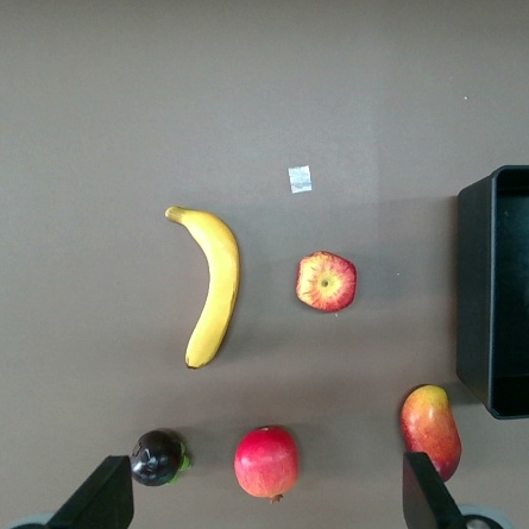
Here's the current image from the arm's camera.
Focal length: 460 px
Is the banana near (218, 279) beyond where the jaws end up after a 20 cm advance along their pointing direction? yes
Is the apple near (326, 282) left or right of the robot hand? Right!
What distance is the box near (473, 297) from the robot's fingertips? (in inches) About 15.1 in straight-line.
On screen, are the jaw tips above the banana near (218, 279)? No.
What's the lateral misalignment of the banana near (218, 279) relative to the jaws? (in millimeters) Estimate: 82 mm to the left.
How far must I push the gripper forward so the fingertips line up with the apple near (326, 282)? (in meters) The apple near (326, 282): 0.344 m.
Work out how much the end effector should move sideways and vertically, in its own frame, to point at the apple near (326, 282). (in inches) Go 1.5 in to the right and 1.6 in up.
